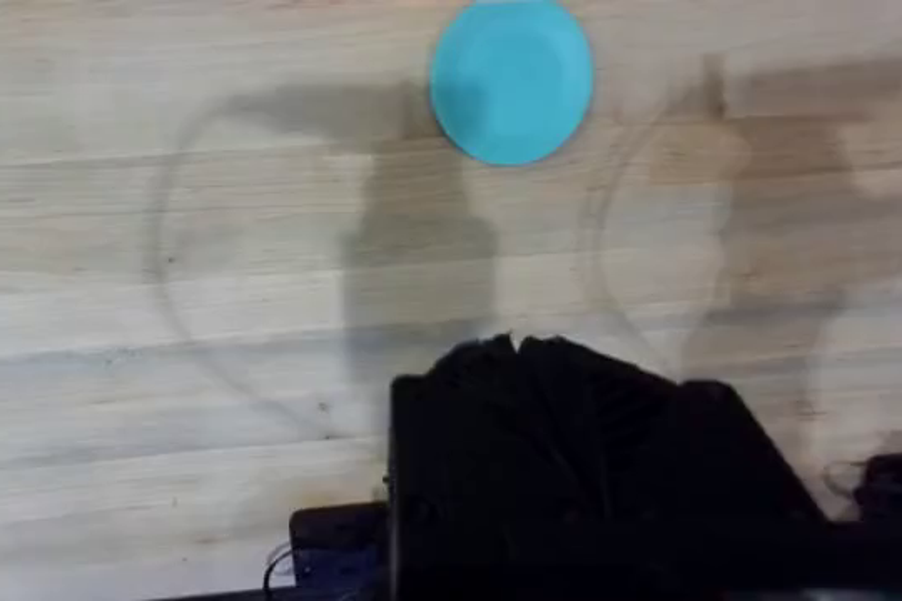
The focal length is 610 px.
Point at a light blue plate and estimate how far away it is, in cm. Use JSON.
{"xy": [513, 64], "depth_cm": 42.8}
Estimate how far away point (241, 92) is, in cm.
42.7
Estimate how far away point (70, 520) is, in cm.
49.4
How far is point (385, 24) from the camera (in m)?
0.422
